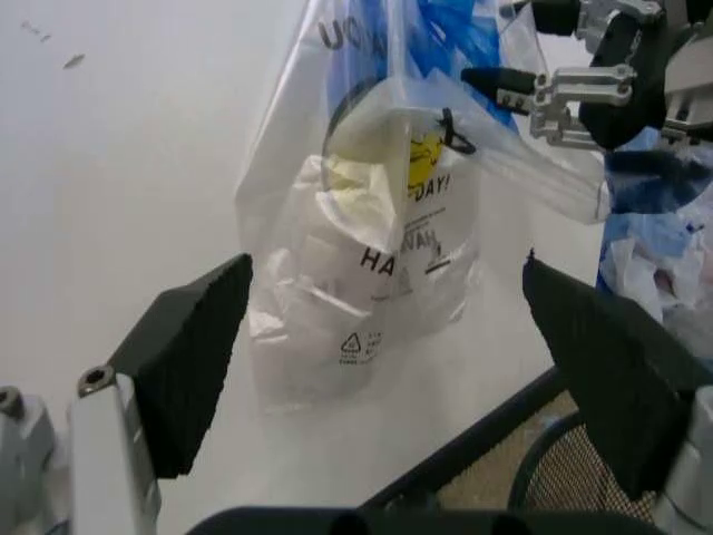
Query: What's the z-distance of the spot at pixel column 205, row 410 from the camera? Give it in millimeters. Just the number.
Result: 97
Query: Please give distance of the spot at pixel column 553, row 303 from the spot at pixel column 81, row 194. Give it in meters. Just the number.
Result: 0.287
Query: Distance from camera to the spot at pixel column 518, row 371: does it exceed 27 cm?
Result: yes
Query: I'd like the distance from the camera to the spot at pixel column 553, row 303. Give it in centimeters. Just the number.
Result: 10.6
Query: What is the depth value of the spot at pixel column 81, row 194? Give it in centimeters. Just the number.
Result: 24.6
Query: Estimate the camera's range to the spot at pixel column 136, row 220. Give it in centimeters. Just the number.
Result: 26.6
